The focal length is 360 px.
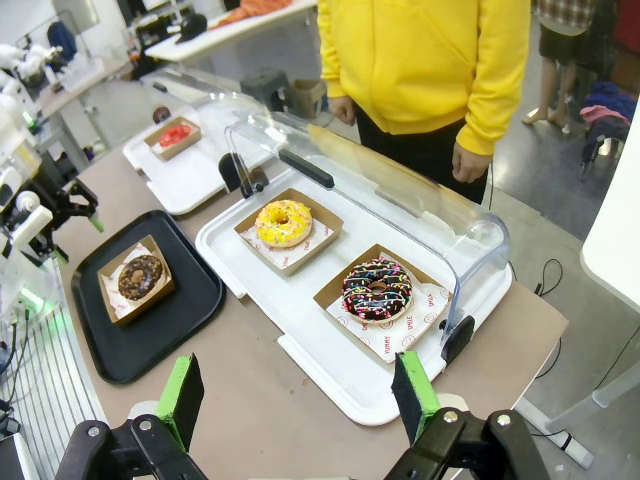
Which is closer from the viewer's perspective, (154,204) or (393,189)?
(393,189)

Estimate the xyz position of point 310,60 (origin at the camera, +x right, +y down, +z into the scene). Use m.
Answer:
(-0.032, -1.504, 2.613)

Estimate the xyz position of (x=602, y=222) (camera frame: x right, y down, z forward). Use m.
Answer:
(0.502, -0.050, 0.494)

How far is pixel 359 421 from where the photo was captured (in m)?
0.394

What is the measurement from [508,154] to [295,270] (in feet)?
5.682

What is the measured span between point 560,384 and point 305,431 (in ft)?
3.642

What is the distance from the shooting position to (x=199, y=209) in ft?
2.339

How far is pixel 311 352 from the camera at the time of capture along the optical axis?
476 mm

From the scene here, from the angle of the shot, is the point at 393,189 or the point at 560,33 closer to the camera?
the point at 393,189

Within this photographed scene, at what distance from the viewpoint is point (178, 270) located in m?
0.612

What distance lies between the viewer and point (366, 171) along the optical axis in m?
0.414

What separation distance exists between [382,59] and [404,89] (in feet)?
0.230

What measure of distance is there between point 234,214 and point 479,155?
1.522 feet

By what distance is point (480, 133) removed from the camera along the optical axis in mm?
583

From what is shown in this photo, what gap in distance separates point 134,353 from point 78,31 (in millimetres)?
4709

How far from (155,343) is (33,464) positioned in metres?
0.494

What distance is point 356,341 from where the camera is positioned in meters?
0.468

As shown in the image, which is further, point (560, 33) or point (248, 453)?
point (560, 33)

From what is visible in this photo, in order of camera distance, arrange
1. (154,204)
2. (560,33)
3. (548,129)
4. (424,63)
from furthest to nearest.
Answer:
(548,129)
(560,33)
(154,204)
(424,63)

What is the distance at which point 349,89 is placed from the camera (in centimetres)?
73.2

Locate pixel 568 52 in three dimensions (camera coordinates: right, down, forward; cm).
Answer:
(141.2, -110.6, 145.1)

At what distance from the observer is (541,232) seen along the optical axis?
1430 millimetres

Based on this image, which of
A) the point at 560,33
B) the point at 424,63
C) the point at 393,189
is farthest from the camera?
the point at 560,33
